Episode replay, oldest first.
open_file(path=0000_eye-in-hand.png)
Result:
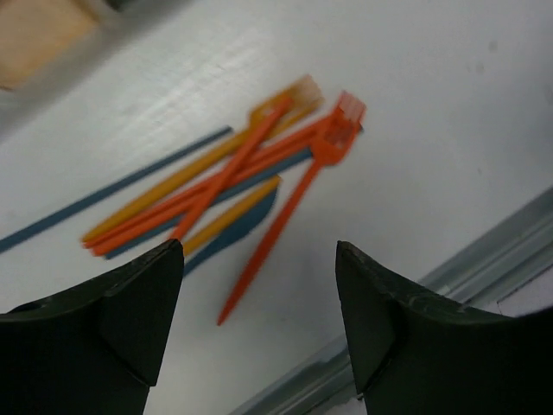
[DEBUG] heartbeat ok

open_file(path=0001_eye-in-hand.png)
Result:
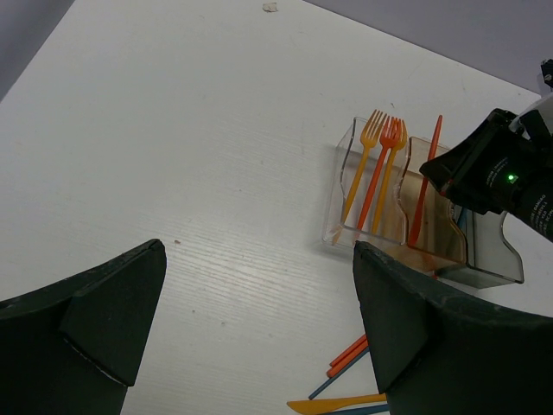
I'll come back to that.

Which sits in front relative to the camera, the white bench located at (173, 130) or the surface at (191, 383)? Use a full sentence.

Of the white bench located at (173, 130) and the surface at (191, 383), nearest the camera position is the surface at (191, 383).

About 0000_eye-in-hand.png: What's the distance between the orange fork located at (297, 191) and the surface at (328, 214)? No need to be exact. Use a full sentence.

The Euclidean distance from the orange fork located at (297, 191) to the surface at (328, 214) measures 0.03m.

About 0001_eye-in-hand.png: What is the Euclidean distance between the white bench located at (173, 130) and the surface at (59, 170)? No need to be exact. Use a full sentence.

The 3D distance between the white bench located at (173, 130) and the surface at (59, 170) comes to 0.14m.

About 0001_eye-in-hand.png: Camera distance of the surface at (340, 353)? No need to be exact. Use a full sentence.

As far as I can tell, the surface at (340, 353) is 0.38m from the camera.

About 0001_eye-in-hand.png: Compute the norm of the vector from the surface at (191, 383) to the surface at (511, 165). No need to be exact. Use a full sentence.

The Euclidean distance from the surface at (191, 383) to the surface at (511, 165) measures 0.37m.

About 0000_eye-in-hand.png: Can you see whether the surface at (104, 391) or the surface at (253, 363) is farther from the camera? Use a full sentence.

Seen from the camera, of the surface at (104, 391) and the surface at (253, 363) the further one is the surface at (253, 363).

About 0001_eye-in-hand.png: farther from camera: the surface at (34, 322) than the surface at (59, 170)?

nope

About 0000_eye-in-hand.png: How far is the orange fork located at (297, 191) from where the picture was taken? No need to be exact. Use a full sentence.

The distance between the camera and the orange fork located at (297, 191) comes out to 0.22m.

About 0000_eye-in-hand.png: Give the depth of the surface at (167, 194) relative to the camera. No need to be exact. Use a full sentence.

The surface at (167, 194) lies at roughly 0.22m from the camera.

